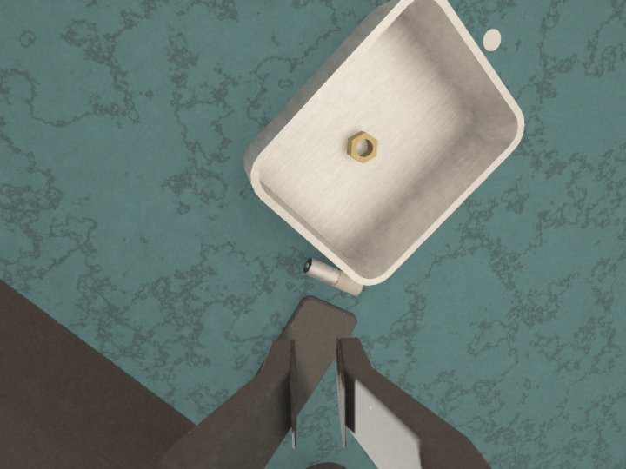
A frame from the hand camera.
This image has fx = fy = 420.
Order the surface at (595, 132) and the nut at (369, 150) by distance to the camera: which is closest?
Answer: Should be the nut at (369, 150).
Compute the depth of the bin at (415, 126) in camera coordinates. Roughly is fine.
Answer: Roughly 41 centimeters.
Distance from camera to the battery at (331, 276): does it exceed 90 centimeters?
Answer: no
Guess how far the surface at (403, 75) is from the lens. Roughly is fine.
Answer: That's 39 centimeters.
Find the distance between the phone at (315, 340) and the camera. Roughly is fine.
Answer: The camera is 46 centimeters from the phone at (315, 340).
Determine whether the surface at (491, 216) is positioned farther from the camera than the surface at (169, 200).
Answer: yes
